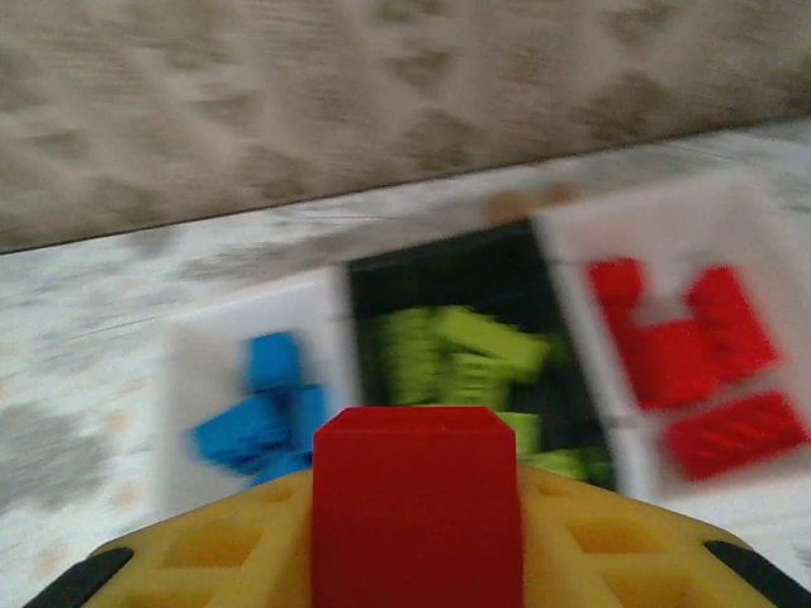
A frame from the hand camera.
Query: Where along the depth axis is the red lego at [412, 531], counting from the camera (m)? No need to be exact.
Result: 0.07 m
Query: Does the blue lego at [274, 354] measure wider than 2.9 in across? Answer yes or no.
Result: no
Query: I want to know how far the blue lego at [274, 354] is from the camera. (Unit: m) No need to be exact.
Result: 0.33 m
